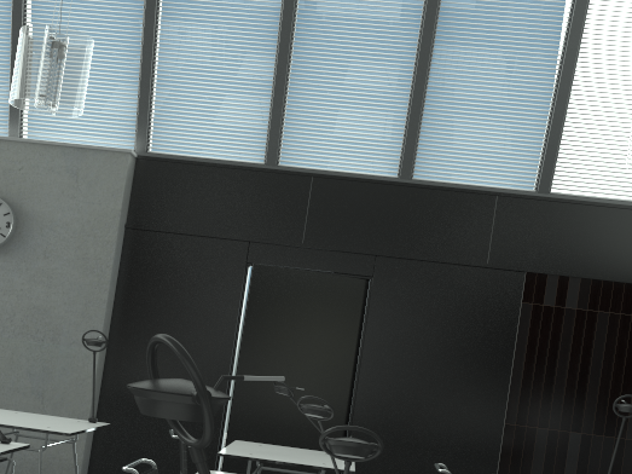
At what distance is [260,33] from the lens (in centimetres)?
783

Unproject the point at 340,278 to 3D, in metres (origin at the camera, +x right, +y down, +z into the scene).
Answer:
(0.17, 0.31, 7.88)

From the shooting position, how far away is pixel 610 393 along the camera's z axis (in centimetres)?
772

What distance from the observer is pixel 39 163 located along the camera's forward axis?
786 centimetres

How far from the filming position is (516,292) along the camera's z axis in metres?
7.84

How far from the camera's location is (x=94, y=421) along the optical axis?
613 centimetres

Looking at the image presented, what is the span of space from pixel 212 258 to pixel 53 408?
63.0 inches

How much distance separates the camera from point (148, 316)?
7.90 meters

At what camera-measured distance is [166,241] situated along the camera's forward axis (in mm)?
7969

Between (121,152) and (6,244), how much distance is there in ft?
3.56

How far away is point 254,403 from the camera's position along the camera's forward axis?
7.61 metres

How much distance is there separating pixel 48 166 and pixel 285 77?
1.86 meters

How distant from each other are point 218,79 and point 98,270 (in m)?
1.65

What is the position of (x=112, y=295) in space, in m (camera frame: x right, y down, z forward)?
(-1.51, 0.43, 7.87)

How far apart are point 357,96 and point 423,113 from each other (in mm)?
492

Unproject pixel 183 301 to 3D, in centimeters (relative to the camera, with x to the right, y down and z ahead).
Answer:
(-99, 48, 790)

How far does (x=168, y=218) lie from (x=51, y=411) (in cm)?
167

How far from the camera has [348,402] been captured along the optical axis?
784 centimetres
